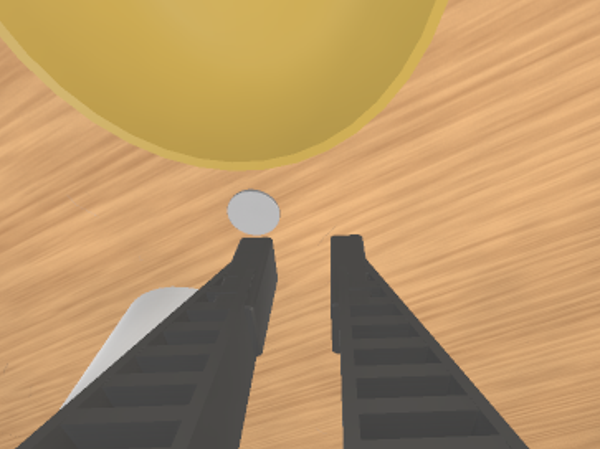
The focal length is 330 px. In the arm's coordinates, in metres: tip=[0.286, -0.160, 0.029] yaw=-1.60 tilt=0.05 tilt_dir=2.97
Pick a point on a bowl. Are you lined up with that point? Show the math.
Bowl: at (212, 9)
Going straight down, the gripper lands at: (310, 195)
Offset right in the image: about -0.025 m
Offset up in the image: about 0.066 m
Image right, in the arm's axes = (cos(yaw), sin(yaw)) = (cos(-1.60), sin(-1.60)) = (-0.029, -1.000)
Image up, in the arm's axes = (-sin(yaw), cos(yaw)) = (1.000, -0.029)
Move = offset right * image right + offset up * image up = -0.025 * (-0.029, -1.000) + 0.066 * (1.000, -0.029) = (0.067, 0.023) m
Goal = tip + move = (0.286, -0.160) + (0.067, 0.023) = (0.353, -0.137) m
Distance to move = sqrt(0.067^2 + 0.023^2) = 0.071 m
Lined up (within 0.02 m)? 0.071 >= 0.02, so no
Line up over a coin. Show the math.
Coin: at (253, 212)
Going straight down, the gripper lands at: (310, 195)
Offset right in the image: about -0.024 m
Offset up in the image: about -0.007 m
Image right, in the arm's axes = (cos(yaw), sin(yaw)) = (cos(-1.60), sin(-1.60)) = (-0.029, -1.000)
Image up, in the arm's axes = (-sin(yaw), cos(yaw)) = (1.000, -0.029)
Move = offset right * image right + offset up * image up = -0.024 * (-0.029, -1.000) + (-0.007) * (1.000, -0.029) = (-0.006, 0.024) m
Goal = tip + move = (0.286, -0.160) + (-0.006, 0.024) = (0.280, -0.136) m
Distance to move = sqrt((-0.006)^2 + 0.024^2) = 0.025 m
Lined up before moving (within 0.02 m)? 0.025 >= 0.02, so no
